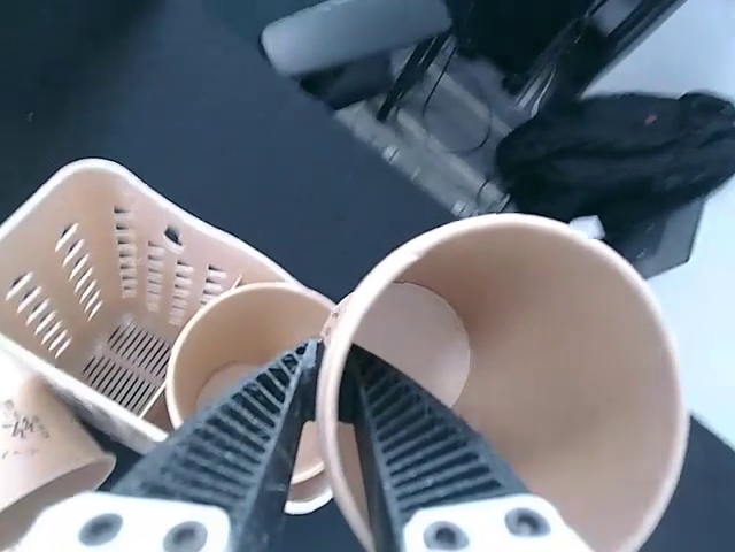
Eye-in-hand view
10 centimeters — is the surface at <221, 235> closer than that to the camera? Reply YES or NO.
NO
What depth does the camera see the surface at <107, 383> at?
Looks like 30.0 centimeters.
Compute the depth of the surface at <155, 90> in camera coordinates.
Its depth is about 37.8 centimeters.
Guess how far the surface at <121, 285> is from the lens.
It's 28.5 centimeters away.
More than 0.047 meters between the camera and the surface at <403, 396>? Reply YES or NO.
YES
